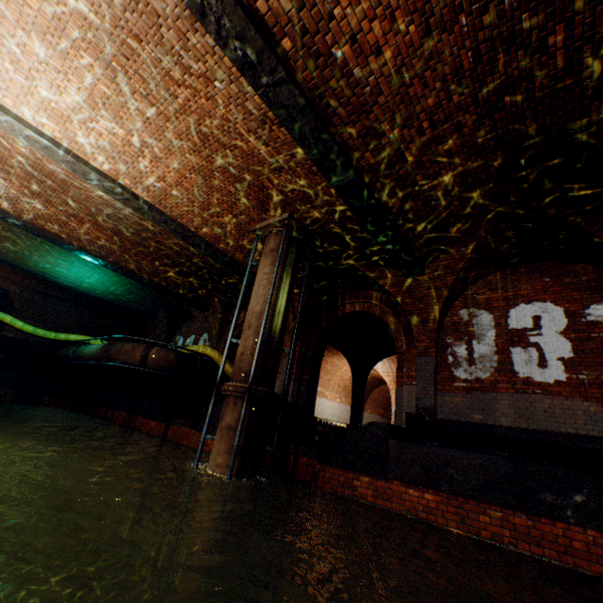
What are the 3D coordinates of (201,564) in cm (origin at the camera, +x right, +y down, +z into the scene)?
(-175, 459, 526)

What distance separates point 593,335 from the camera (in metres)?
6.50

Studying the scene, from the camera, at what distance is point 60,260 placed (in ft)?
42.5

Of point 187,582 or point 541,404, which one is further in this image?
point 541,404

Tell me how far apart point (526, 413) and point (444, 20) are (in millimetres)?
7358

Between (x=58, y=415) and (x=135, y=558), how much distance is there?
10.4 metres

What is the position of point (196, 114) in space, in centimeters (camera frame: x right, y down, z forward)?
(-191, -340, 548)

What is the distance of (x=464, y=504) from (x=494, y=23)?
684 cm

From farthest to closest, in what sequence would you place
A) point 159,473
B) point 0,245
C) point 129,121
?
point 0,245 > point 159,473 > point 129,121

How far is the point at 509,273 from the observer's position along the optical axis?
8031 millimetres

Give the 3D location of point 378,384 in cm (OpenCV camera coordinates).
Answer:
(640, 695, 2514)

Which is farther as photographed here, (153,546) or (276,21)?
(153,546)

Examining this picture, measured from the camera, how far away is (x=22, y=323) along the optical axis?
556 inches

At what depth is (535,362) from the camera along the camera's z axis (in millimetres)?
6918

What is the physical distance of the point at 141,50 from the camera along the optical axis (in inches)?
182

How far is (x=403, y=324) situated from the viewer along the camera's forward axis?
9141 millimetres

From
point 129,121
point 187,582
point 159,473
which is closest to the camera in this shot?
point 187,582

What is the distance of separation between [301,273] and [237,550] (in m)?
6.04

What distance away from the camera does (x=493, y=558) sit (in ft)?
14.6

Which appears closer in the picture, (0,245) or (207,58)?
(207,58)

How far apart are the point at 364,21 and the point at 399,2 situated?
427 millimetres

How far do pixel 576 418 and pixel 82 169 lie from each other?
462 inches

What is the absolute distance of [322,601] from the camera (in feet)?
18.3
